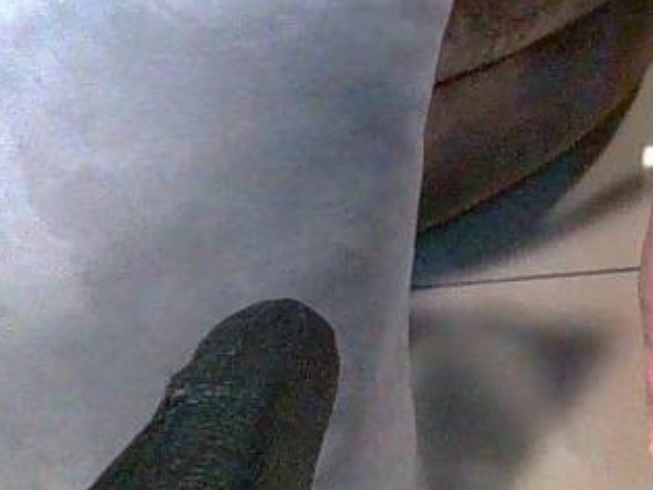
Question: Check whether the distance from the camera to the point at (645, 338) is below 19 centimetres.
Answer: nope

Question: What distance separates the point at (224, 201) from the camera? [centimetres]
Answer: 25.1 centimetres

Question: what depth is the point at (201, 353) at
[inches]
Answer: 3.5 inches

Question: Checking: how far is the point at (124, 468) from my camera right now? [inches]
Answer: 2.8 inches

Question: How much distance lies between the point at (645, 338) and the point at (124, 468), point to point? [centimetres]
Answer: 43.7 centimetres

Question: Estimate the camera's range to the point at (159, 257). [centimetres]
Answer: 25.1 centimetres

